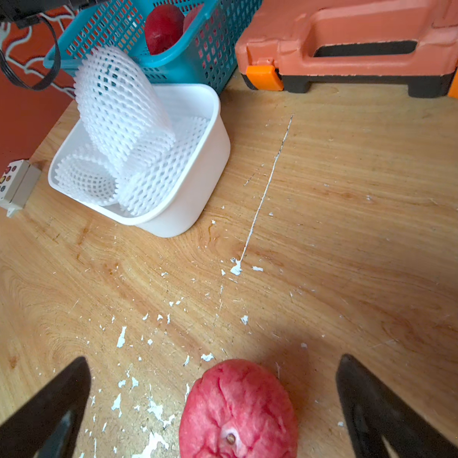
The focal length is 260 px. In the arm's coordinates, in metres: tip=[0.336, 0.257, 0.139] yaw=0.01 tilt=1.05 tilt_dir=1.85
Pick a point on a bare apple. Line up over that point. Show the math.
Bare apple: pixel (237, 410)
Going straight down, the gripper lands at: (269, 375)
Gap right in the image: about -0.016 m
Gap up in the image: about -0.016 m
Image right, in the arm's axes = (cos(yaw), sin(yaw)) = (cos(0.01), sin(0.01)) = (1.000, 0.010)
Image up, in the arm's axes = (-sin(yaw), cos(yaw)) = (-0.010, 1.000)
Move = gap right * image right + gap up * image up = -0.016 * (1.000, 0.010) + (-0.016) * (-0.010, 1.000) = (-0.016, -0.016) m
New position = tip + move = (0.336, 0.257) + (-0.016, -0.016) = (0.320, 0.241) m
Length of the move = sqrt((-0.016)^2 + (-0.016)^2) = 0.023 m
Lined up already (within 0.02 m)? 0.023 >= 0.02, so no
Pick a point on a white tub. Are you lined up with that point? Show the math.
White tub: pixel (205, 167)
Going straight down, the gripper lands at: (269, 375)
Gap right in the image: about -0.049 m
Gap up in the image: about 0.175 m
Image right, in the arm's axes = (cos(yaw), sin(yaw)) = (cos(0.01), sin(0.01)) = (1.000, 0.010)
Image up, in the arm's axes = (-sin(yaw), cos(yaw)) = (-0.010, 1.000)
Move = gap right * image right + gap up * image up = -0.049 * (1.000, 0.010) + 0.175 * (-0.010, 1.000) = (-0.051, 0.175) m
New position = tip + move = (0.336, 0.257) + (-0.051, 0.175) = (0.285, 0.432) m
Length of the move = sqrt((-0.051)^2 + 0.175^2) = 0.182 m
Lined up (within 0.02 m)? 0.182 >= 0.02, so no
